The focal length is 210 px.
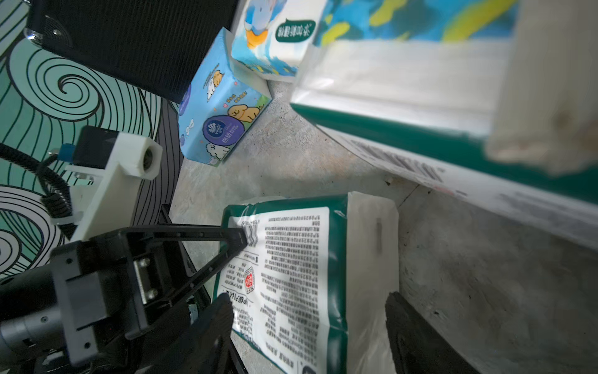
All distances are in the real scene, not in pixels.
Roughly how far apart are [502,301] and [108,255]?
0.221 metres

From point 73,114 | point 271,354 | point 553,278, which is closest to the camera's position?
point 553,278

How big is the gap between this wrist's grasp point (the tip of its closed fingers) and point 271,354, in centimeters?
4.9

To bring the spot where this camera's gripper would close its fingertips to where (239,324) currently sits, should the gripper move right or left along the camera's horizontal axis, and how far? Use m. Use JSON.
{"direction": "left", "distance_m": 0.045}

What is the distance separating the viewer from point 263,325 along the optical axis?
0.414ft

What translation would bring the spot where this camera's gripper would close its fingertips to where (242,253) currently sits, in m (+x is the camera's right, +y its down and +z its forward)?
(-0.048, -0.002, 0.064)

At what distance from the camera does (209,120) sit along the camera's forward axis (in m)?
0.250

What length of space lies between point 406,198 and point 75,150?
233mm

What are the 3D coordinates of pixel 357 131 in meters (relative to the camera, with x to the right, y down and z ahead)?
(0.018, -0.017, 0.073)

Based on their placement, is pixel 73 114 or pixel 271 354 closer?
pixel 271 354

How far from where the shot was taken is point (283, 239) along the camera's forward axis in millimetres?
127

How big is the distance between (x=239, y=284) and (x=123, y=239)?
0.258ft

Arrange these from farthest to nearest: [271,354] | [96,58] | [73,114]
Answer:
[73,114]
[96,58]
[271,354]

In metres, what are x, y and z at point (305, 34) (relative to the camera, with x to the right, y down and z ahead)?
(0.000, -0.099, 0.148)

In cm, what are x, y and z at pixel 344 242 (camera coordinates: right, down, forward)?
(1.9, 2.5, 9.8)

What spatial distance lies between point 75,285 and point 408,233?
0.196 m

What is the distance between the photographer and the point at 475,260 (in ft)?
0.358

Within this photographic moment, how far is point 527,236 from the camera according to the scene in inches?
3.87

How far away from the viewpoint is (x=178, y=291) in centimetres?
14.7

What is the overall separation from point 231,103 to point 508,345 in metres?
0.277

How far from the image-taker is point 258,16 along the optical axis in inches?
7.62

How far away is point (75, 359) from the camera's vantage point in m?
0.115

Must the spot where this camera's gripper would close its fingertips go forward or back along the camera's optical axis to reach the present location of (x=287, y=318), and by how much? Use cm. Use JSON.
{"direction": "forward", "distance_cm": 2.0}

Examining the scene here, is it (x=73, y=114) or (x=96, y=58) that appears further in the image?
(x=73, y=114)

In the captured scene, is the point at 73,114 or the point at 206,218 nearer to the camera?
the point at 206,218

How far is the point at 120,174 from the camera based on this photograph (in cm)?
15.3

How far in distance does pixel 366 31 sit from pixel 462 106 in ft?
0.132
